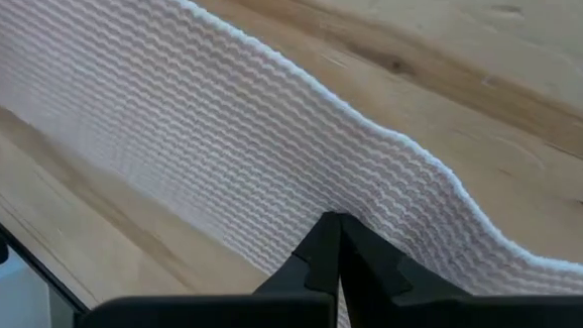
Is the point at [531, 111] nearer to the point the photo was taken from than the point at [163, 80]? Yes.
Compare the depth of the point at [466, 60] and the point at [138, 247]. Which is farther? point at [138, 247]
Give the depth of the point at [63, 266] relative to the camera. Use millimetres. 239
